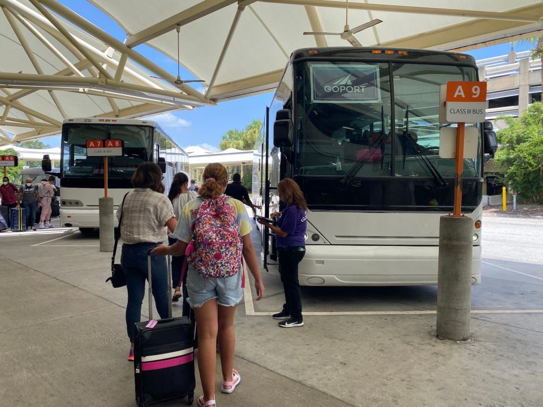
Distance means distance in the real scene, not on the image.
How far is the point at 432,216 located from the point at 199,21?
1278cm

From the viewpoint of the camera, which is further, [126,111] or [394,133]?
[126,111]

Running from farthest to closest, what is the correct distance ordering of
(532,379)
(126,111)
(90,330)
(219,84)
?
(126,111), (219,84), (90,330), (532,379)

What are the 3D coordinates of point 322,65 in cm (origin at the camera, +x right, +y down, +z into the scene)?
(66, -179, 569)

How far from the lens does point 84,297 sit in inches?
247

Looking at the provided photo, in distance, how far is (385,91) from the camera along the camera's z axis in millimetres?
5648

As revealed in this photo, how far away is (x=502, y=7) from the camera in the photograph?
11320 mm

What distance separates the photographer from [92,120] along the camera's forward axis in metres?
12.3

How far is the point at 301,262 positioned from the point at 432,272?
1698mm

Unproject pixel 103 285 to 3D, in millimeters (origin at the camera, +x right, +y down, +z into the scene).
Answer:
(-2661, 1306, 6969)

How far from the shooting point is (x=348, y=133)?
18.2 ft

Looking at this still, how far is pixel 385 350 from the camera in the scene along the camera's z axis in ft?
14.2

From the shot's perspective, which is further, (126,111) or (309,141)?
(126,111)

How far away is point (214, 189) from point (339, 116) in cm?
292

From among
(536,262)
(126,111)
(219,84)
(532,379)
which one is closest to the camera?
(532,379)

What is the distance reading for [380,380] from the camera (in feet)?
12.0

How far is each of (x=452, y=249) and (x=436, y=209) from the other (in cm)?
121

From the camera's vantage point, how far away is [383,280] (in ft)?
18.4

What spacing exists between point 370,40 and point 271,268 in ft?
31.6

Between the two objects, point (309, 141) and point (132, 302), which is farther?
point (309, 141)

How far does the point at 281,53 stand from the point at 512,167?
16.2m

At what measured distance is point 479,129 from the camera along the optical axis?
19.0 ft

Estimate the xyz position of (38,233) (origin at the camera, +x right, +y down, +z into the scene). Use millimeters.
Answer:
(-7666, 976, 14430)
